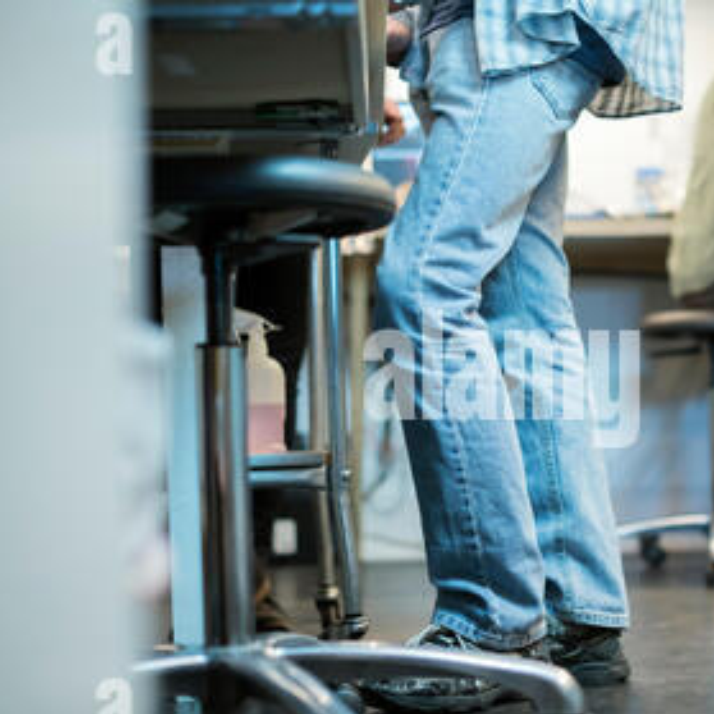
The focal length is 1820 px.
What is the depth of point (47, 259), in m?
1.86
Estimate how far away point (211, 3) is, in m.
2.12
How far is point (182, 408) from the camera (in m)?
2.69
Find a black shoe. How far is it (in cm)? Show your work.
Location: (444, 687)
Edge pixels: (364, 699), (546, 658)
Apparent size = √((546 - 364)² + (699 - 658)²) = 187 px
Physical size ≈ 26.8 cm
Depth = focal length · physical size / apparent size = 1820 · 26.8 / 187 = 260.8 cm
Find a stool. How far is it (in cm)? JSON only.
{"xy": [234, 648], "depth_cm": 223.0}
